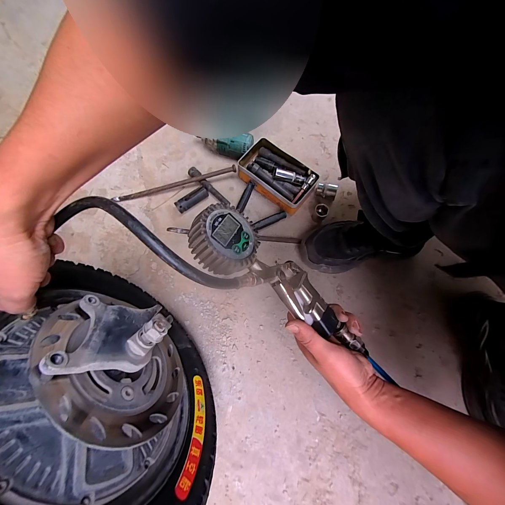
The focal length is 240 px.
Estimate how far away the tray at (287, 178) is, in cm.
59.3
